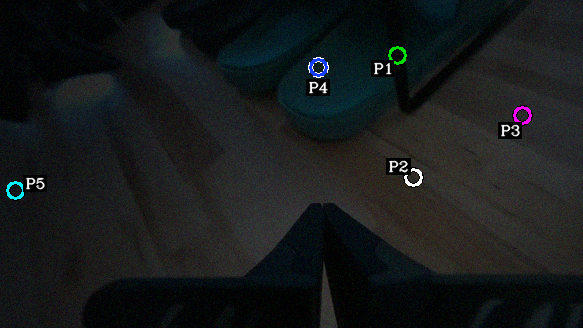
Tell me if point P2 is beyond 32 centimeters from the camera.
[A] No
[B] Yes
A
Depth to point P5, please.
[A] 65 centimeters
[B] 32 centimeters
B
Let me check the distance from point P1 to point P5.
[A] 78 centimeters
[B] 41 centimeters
B
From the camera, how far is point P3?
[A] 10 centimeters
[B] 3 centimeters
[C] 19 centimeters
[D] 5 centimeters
C
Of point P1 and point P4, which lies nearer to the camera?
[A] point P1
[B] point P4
A
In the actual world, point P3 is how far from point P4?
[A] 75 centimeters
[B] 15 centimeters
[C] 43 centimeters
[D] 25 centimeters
B
